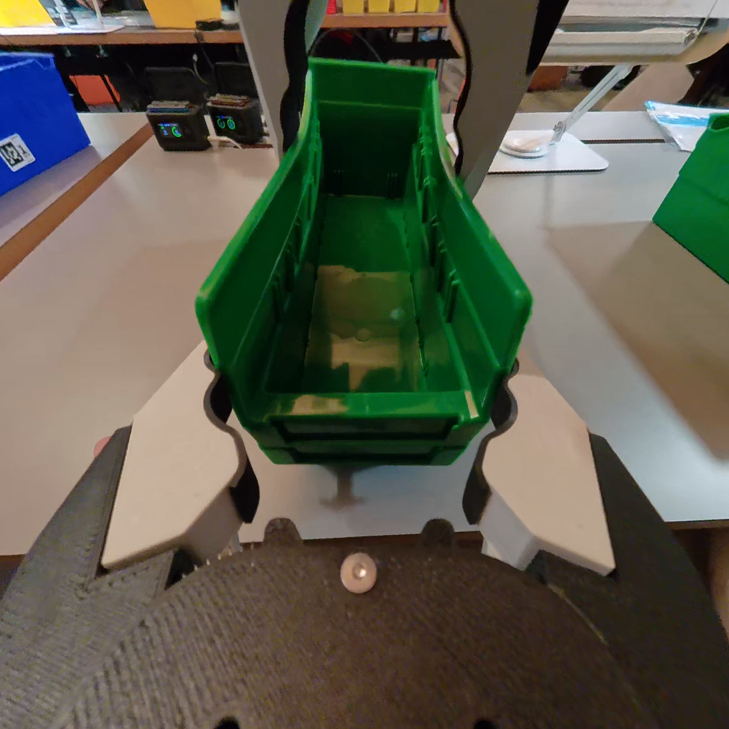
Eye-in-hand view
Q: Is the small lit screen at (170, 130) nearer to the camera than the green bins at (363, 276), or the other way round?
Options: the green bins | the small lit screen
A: the green bins
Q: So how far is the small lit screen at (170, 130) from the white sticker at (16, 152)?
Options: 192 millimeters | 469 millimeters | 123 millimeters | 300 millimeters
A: 192 millimeters
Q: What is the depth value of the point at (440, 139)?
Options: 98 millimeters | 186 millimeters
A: 186 millimeters
